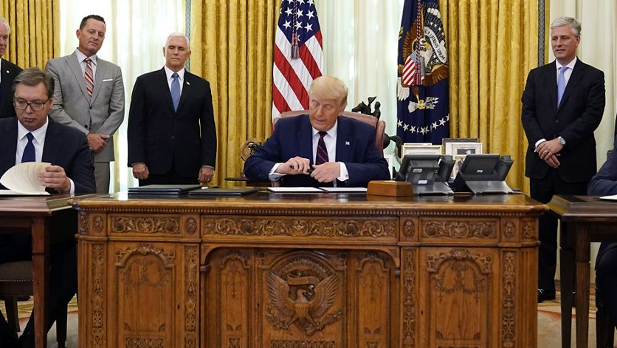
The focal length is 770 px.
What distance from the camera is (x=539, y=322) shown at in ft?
15.7

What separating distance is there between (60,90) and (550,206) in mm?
3640

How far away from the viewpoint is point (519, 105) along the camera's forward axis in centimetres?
630

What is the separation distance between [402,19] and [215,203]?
3.66 meters

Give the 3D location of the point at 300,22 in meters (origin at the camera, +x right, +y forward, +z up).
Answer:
(-0.06, 6.43, 1.26)

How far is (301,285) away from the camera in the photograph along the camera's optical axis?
10.5ft

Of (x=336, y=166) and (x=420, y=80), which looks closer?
(x=336, y=166)

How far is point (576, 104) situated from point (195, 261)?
3.22 meters

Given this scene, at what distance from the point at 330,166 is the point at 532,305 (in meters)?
1.27

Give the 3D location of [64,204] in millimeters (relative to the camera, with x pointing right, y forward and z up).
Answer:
(-1071, 3454, -132)

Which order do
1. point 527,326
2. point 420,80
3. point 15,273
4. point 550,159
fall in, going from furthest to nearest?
point 420,80, point 550,159, point 15,273, point 527,326

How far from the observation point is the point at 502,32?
627cm

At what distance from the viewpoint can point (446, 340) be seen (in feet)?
10.2

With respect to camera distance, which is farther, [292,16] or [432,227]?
[292,16]

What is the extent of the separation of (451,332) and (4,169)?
242cm

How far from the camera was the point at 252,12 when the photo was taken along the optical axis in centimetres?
663

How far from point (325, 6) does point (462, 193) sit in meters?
3.64

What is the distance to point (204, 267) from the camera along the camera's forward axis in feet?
10.6

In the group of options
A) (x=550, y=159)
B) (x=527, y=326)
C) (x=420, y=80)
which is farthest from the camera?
(x=420, y=80)

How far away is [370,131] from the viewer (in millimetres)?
4223

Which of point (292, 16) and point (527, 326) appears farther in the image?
point (292, 16)

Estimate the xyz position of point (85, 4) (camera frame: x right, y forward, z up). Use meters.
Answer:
(-1.95, 6.81, 1.48)

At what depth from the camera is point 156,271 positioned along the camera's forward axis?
3268mm
